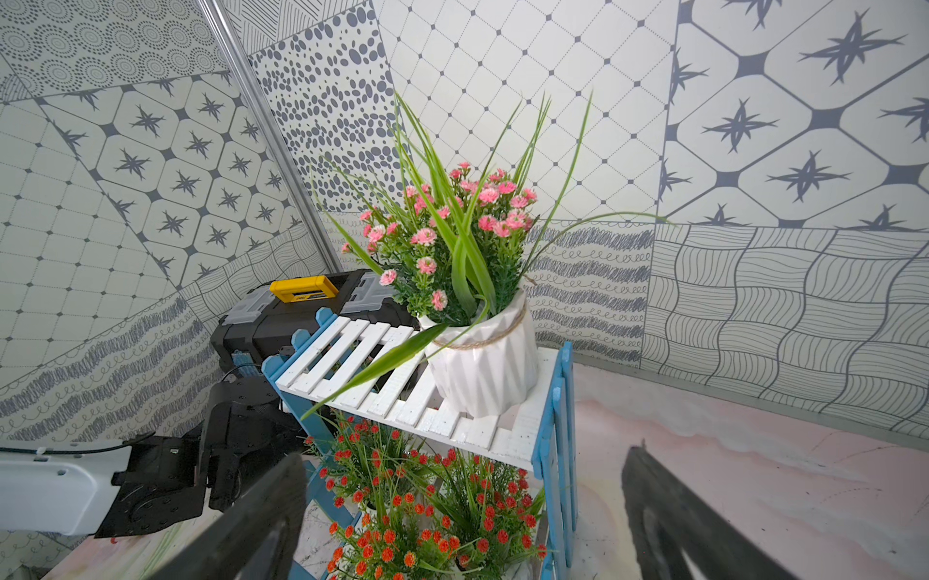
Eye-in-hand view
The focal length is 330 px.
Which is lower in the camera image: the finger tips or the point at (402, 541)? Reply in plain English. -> In the camera image, the point at (402, 541) appears lower than the finger tips.
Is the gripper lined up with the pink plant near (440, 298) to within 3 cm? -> yes
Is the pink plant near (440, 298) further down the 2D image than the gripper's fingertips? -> No.
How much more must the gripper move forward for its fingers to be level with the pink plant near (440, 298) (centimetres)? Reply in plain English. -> I'd say 9.2 cm.
